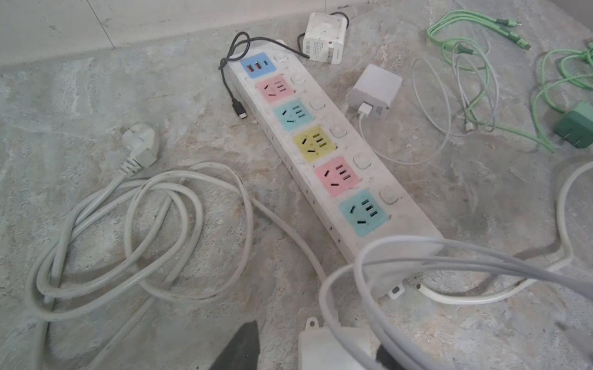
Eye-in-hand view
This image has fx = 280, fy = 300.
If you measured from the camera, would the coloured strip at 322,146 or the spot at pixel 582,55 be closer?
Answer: The coloured strip at 322,146, I think.
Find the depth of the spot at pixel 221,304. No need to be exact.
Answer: That's 24 cm.
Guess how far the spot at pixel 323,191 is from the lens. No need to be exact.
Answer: I'd estimate 26 cm.
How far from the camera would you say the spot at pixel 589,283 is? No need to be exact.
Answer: 24 cm, roughly.
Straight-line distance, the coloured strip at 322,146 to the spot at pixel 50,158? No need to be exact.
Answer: About 29 cm.
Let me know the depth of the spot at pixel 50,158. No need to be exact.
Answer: Maybe 31 cm.
